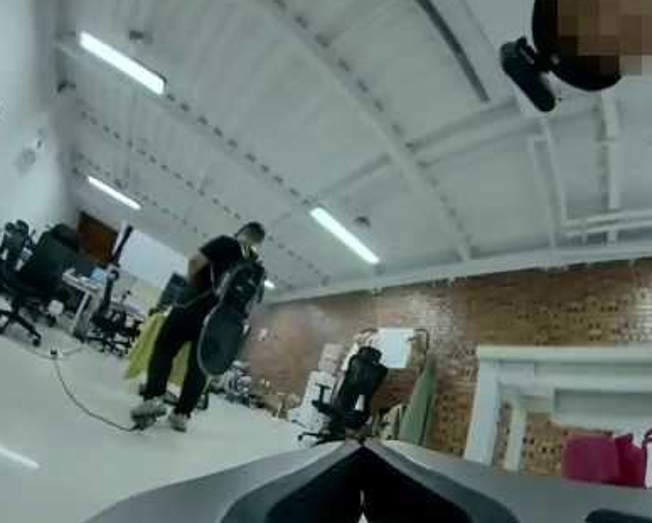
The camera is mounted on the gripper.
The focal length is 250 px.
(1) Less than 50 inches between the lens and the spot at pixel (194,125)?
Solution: nope
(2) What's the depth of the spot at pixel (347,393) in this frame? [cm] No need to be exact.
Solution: 224 centimetres
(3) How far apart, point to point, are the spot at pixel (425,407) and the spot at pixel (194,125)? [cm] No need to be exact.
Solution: 414 centimetres
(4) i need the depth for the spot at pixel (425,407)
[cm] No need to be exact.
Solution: 209 centimetres
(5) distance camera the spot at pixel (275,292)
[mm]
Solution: 6967 millimetres
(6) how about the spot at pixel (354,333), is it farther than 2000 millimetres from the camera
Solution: yep
